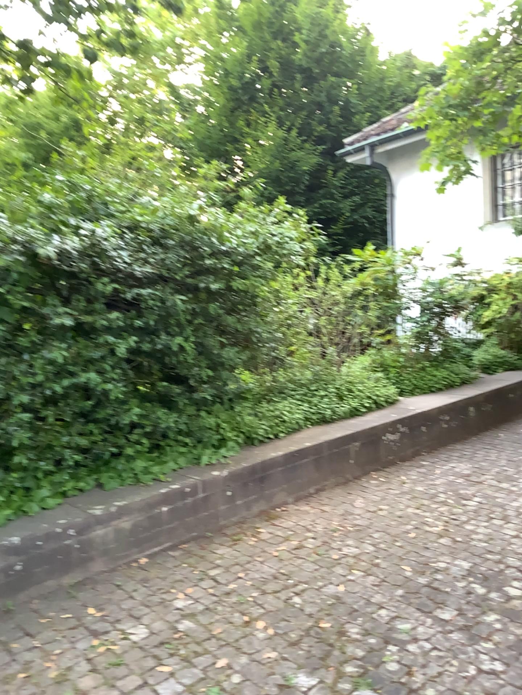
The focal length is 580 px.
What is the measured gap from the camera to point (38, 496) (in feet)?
10.8

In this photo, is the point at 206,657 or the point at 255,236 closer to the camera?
the point at 206,657

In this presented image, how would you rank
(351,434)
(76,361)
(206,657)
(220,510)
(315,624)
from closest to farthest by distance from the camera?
(206,657)
(315,624)
(76,361)
(220,510)
(351,434)

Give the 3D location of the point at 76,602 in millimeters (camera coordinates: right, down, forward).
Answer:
(-917, 1271, 2859)

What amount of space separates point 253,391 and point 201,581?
166 cm

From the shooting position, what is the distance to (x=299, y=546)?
3.47 m

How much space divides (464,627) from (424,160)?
3.37 m

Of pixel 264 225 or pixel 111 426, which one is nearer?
pixel 111 426

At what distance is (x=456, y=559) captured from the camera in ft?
10.6

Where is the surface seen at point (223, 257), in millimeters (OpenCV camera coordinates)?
(-260, -583, 3857)

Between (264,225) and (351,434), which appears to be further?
(351,434)

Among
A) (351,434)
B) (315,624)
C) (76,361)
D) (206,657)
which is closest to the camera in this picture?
(206,657)

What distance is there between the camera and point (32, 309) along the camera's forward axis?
10.9 feet

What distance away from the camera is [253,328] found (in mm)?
4188

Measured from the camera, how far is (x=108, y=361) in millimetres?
3547

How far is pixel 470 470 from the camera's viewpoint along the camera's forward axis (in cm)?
477

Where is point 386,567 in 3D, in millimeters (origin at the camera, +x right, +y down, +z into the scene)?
(680, 1218, 3176)

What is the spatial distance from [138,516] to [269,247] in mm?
1955

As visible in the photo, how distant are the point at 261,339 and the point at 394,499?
1.52 meters

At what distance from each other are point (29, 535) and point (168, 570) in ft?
2.49

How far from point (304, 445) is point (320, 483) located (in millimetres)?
366

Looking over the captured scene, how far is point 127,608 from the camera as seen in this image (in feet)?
9.18

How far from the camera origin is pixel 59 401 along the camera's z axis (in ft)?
11.1
